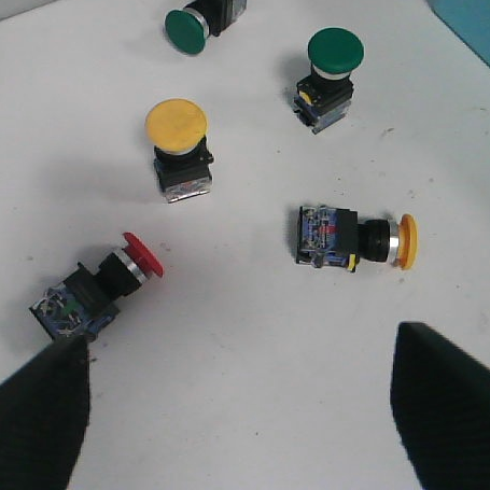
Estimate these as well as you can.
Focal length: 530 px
**If detections are sorted by top-left-origin y in descending order, which comes first, the yellow button seen at (176, 124) or the yellow-orange cap seen at (408, 247)?**
The yellow-orange cap

**If this image were split down the middle into two tiles, which tile would hold the yellow-orange cap seen at (408, 247), left or right?**
Right

**Between the claim that the yellow-orange cap seen at (408, 247) is further left than the yellow button seen at (176, 124) and the claim that the yellow button seen at (176, 124) is further left than the yellow-orange cap seen at (408, 247), which is mistaken, the second claim or the first claim?**
The first claim

